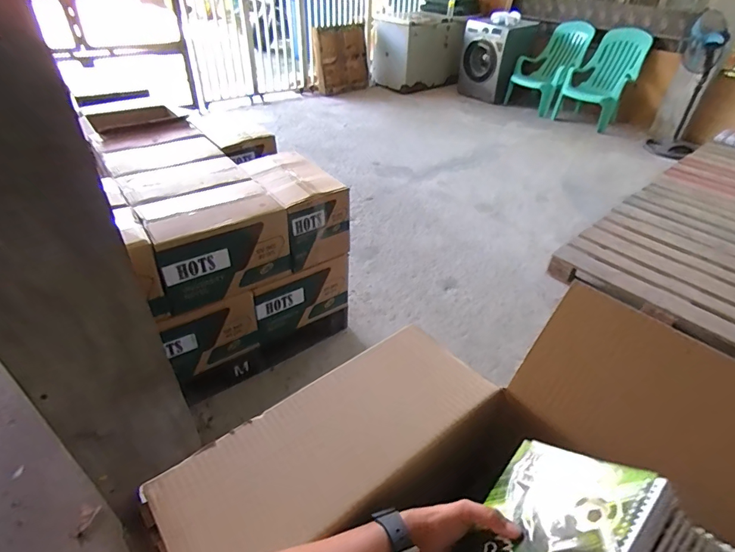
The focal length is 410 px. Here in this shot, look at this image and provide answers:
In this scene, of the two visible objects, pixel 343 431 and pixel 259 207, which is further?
pixel 259 207

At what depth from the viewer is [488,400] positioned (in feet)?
1.750

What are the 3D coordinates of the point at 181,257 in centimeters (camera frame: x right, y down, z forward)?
(-57.4, -5.6, 128.0)

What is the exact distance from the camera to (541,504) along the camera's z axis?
0.398 meters

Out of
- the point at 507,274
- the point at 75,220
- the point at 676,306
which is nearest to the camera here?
the point at 75,220

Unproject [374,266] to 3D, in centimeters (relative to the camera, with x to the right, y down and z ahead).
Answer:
(4.3, -5.3, 239.9)

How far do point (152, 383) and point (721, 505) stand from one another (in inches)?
42.38

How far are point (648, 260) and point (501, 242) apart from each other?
2.595 feet

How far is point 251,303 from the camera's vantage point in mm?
1532

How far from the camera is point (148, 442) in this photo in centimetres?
114.4

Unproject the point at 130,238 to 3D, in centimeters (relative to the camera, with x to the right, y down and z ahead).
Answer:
(-68.7, -10.8, 120.4)

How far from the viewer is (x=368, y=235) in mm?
2680

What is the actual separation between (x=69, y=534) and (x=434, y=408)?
1.392 meters

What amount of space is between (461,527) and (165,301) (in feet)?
3.824

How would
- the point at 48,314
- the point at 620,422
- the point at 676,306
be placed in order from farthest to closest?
the point at 676,306 → the point at 48,314 → the point at 620,422

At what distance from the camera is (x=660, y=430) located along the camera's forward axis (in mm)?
449

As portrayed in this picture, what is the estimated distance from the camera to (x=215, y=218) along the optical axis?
1.341m

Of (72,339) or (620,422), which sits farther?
(72,339)

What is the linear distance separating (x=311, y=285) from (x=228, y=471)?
1.259 meters

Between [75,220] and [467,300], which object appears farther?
[467,300]

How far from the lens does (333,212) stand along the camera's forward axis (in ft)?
5.185

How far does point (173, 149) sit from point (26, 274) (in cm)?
122.7

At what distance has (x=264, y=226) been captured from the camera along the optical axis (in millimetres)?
1407
